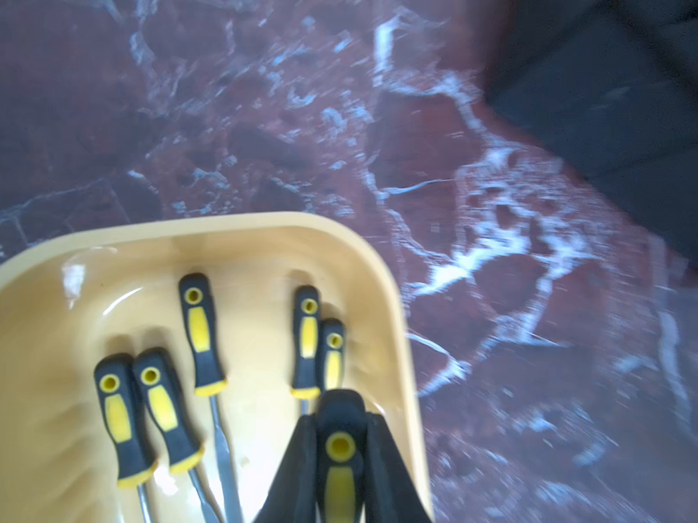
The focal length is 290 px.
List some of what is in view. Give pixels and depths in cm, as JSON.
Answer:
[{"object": "storage box", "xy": [239, 219], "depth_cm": 11.6}]

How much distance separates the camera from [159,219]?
0.164 m

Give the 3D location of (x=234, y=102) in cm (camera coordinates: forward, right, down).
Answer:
(18.0, -7.1, -9.3)

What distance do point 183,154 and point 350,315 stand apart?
0.135 m

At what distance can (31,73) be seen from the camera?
149 millimetres

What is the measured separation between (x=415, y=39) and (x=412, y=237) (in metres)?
0.142

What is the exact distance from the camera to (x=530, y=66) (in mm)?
198

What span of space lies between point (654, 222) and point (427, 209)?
0.742 ft

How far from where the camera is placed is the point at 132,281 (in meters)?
0.150

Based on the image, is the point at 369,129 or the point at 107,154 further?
the point at 369,129

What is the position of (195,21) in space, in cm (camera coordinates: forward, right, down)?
(17.5, -9.4, -13.8)

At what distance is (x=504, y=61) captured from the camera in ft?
0.758

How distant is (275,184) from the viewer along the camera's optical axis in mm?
186

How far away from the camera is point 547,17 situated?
0.637 ft

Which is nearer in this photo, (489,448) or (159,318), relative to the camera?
(159,318)

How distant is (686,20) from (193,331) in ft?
0.871

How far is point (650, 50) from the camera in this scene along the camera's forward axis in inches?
6.21
